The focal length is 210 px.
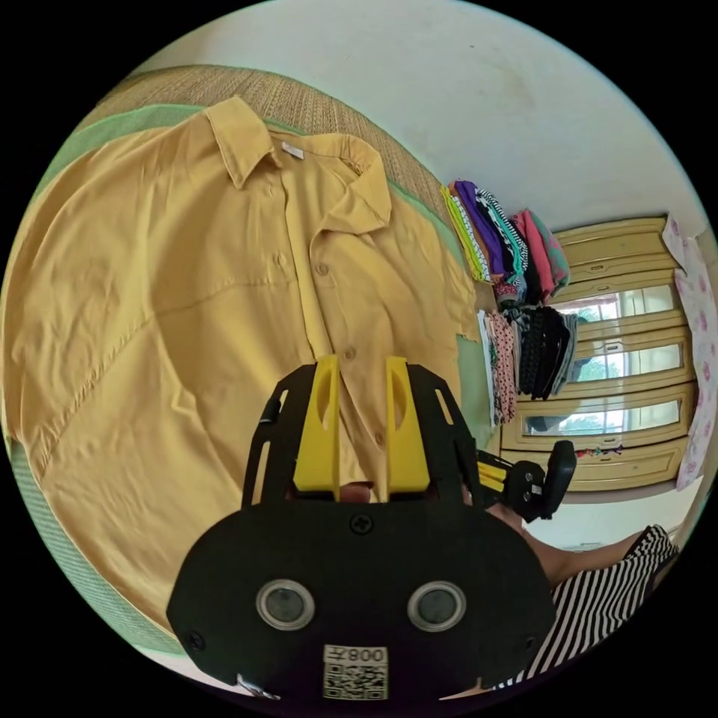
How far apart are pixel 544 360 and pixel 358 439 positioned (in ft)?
2.576

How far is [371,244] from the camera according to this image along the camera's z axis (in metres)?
0.213

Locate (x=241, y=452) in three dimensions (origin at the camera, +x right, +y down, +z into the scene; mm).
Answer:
(-80, 58, 120)

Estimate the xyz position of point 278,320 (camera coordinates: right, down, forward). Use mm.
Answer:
(-62, -33, 147)

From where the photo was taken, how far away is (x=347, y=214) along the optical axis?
19.1 centimetres

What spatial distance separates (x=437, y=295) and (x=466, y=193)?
442mm

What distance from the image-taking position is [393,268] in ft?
0.780

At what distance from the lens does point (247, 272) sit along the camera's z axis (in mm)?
132

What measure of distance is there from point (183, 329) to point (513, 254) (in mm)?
686

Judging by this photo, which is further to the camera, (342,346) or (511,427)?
(511,427)

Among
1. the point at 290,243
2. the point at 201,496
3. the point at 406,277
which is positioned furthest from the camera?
the point at 406,277

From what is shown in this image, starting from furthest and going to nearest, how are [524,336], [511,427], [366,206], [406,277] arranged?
[511,427] → [524,336] → [406,277] → [366,206]

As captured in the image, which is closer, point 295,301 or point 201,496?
point 201,496

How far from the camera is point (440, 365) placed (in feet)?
0.945

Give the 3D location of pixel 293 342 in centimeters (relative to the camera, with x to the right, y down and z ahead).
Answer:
(-5.2, -1.7, 15.5)

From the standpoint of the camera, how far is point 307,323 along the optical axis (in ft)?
0.536

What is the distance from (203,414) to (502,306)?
928 millimetres

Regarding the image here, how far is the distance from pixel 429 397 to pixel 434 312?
243mm

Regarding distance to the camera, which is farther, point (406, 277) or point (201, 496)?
point (406, 277)

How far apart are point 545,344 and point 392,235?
0.711 m

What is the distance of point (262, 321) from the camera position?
139 millimetres

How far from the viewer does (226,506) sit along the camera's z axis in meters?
0.103

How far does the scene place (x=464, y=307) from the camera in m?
0.402
